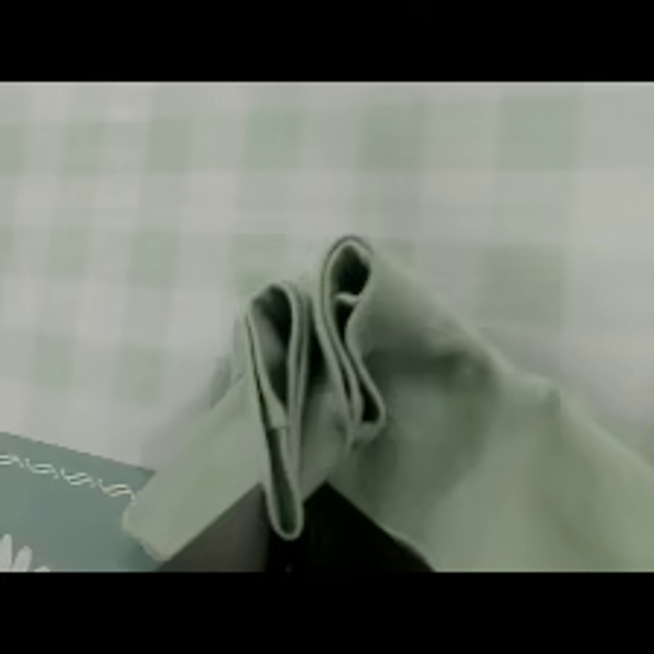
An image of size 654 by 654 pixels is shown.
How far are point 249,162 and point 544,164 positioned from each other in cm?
17.0

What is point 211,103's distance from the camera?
0.427m

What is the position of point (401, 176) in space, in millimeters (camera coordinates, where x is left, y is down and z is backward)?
(-63, -101, -360)

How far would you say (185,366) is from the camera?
0.423m

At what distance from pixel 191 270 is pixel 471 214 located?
0.578 feet

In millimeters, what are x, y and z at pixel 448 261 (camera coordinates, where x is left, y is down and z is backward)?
(-85, -53, -346)

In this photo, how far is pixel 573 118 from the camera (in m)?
0.325

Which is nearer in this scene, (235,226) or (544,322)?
(544,322)

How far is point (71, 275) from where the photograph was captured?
475 mm

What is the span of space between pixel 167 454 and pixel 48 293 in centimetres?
15.8

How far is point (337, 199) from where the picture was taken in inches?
14.83

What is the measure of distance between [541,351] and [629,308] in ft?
0.138

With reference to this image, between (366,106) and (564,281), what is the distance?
0.148 m

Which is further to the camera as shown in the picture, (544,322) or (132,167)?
(132,167)

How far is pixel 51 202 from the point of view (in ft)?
1.607

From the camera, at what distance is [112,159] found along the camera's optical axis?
0.464m

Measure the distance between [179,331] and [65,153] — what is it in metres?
0.170

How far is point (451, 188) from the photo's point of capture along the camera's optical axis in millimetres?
347

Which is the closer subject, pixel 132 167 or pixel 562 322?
pixel 562 322

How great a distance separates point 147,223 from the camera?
44.5cm

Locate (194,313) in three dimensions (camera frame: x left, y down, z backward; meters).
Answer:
(0.056, -0.032, -0.422)
